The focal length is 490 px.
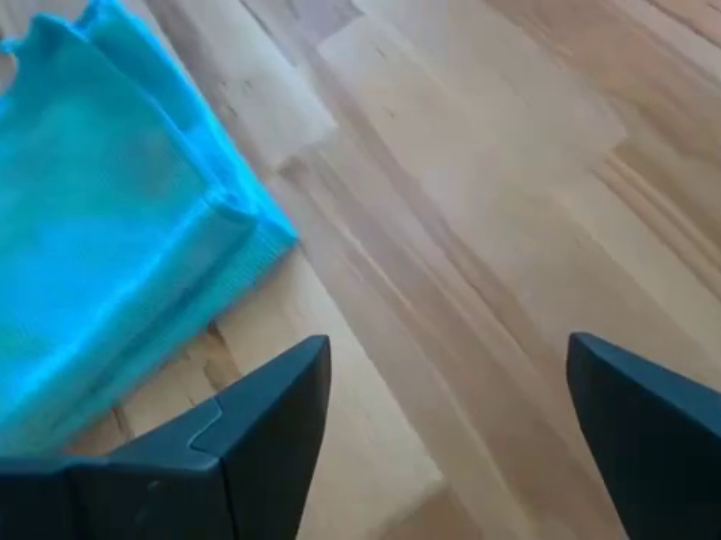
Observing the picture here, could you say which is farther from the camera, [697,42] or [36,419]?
[36,419]

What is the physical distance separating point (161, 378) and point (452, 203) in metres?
0.13

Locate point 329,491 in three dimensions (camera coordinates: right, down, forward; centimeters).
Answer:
(-1.0, 7.3, 16.1)

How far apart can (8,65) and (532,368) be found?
14.13 inches

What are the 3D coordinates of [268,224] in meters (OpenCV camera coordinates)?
(-0.036, -0.018, 0.195)

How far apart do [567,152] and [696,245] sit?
0.184 feet

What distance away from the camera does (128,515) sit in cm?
4.4

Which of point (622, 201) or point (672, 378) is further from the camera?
point (622, 201)

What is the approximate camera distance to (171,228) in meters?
0.21

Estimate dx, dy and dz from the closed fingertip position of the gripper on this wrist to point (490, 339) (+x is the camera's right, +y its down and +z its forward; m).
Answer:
(0.023, 0.005, 0.054)

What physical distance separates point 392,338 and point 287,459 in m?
0.10

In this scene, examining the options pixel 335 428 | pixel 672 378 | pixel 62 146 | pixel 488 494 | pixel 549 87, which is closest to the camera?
pixel 672 378

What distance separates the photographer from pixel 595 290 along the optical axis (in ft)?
0.51

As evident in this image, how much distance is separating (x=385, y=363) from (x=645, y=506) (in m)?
0.10

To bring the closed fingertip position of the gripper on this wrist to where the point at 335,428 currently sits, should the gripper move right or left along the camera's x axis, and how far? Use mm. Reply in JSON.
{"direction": "left", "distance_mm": 29}

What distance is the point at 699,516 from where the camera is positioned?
0.06m

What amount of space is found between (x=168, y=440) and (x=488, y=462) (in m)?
0.11

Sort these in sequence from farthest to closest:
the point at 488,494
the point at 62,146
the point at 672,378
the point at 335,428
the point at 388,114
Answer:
the point at 62,146 > the point at 388,114 > the point at 335,428 > the point at 488,494 > the point at 672,378

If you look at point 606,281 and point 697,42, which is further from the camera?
point 697,42

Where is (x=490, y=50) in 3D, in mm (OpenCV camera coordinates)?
(57, -96, 207)

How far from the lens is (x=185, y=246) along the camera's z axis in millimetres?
186

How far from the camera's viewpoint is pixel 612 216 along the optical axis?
0.534 ft

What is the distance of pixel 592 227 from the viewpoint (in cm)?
16.4

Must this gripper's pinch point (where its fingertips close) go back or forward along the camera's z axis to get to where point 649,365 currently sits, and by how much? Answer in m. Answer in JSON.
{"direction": "back", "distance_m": 0.025}

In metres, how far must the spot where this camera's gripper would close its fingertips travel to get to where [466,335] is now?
0.06

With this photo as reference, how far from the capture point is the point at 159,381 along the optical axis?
0.20 meters

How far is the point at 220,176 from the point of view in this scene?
209mm
